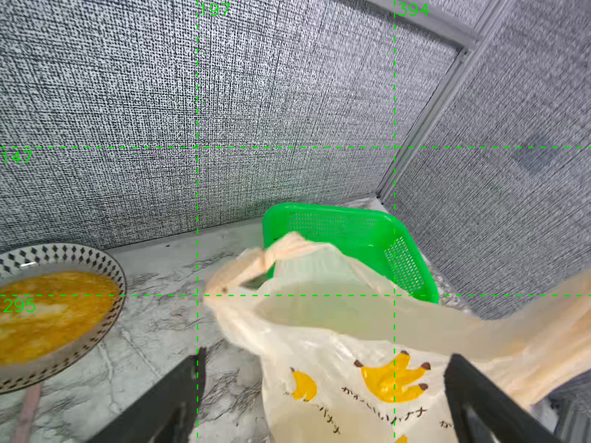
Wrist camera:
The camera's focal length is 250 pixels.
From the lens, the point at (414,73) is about 58 centimetres away.
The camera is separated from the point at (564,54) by 46 centimetres.
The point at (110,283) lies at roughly 41 centimetres from the camera.
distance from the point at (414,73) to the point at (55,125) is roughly 68 centimetres
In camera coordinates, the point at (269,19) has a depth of 38 centimetres.
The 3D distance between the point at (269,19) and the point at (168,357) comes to 50 centimetres.
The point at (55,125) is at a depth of 36 centimetres.
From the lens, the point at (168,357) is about 40 centimetres away.
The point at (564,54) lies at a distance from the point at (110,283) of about 93 centimetres.
